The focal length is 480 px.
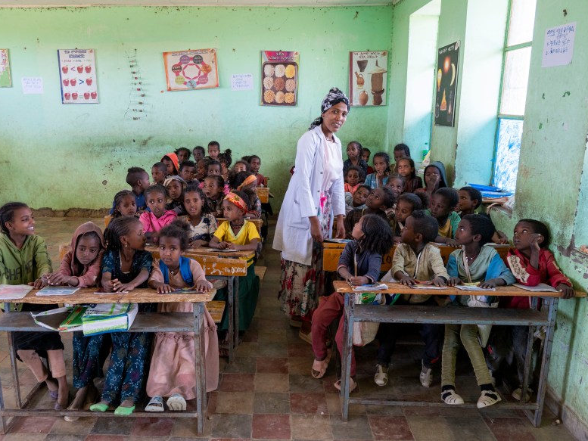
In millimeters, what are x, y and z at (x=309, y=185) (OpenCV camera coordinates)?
(108, -253, 3499)

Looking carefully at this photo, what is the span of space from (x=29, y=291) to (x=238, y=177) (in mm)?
3947

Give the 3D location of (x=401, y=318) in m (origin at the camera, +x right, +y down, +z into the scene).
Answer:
(0.57, 0.53, 2.60)

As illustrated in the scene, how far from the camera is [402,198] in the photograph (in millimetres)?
3598

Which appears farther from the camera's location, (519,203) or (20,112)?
(20,112)

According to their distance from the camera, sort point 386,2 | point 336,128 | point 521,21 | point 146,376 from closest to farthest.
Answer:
point 146,376 < point 336,128 < point 521,21 < point 386,2

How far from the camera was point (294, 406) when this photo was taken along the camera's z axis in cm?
291

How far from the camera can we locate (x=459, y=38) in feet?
15.4

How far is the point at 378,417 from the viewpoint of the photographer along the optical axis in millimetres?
2833

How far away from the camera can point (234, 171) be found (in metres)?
6.74

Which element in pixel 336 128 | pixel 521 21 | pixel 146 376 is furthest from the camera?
pixel 521 21

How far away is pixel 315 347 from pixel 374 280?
2.27 ft

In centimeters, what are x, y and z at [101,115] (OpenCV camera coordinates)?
(-316, -173, 774)

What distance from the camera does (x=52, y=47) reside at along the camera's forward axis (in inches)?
294

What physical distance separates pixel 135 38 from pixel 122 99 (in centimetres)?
97

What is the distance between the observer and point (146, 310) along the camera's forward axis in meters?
2.91

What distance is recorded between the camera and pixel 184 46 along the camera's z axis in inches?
295

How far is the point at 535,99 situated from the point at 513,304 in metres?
1.34

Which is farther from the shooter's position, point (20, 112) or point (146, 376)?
point (20, 112)

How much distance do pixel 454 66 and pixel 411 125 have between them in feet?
6.39

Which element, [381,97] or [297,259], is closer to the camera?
[297,259]

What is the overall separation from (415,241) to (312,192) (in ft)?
3.00

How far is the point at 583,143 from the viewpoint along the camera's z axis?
8.86ft
